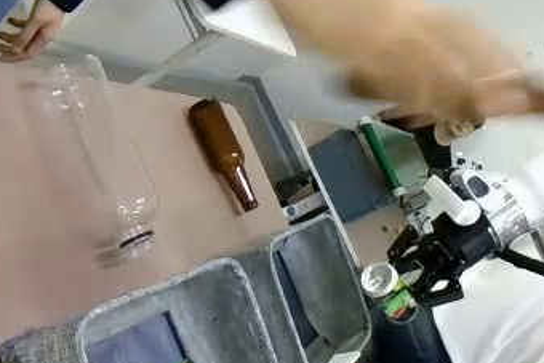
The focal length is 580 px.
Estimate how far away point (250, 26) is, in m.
1.35
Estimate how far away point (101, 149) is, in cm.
66.5
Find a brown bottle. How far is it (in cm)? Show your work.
Location: (213, 130)
Edges: (199, 101), (250, 209)
Size in the image = √((250 - 199)² + (209 - 101)²) = 119 px
Physical size ≈ 19.0 cm
Depth = focal length × physical size / size in the image = 580 × 19.0 / 119 = 92.6 cm
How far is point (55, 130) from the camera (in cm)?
59.9
